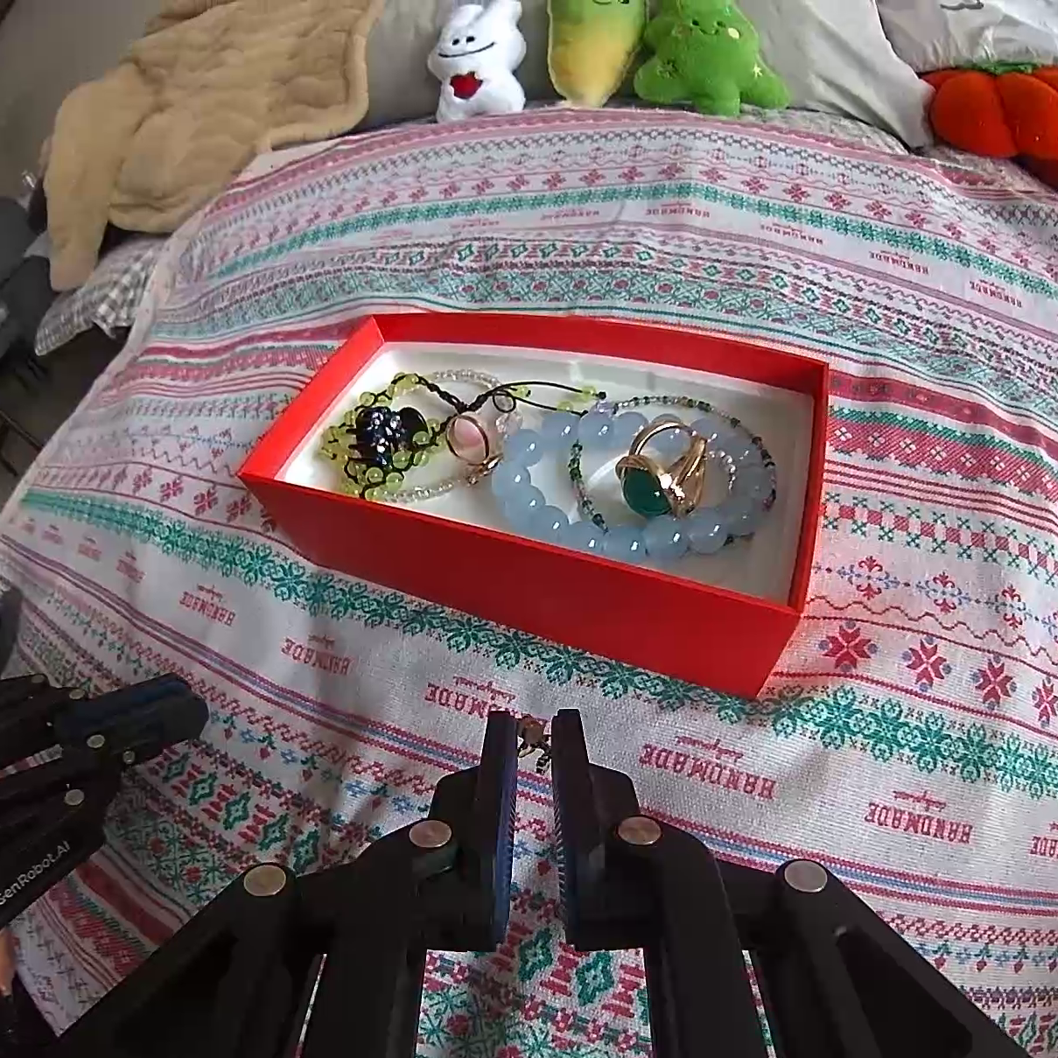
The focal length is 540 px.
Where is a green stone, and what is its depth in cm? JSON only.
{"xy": [641, 491], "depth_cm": 14.2}
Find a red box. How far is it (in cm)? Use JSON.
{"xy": [647, 618], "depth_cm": 13.2}
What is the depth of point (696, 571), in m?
0.137
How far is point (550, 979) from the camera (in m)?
0.122
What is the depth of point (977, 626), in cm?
13.8
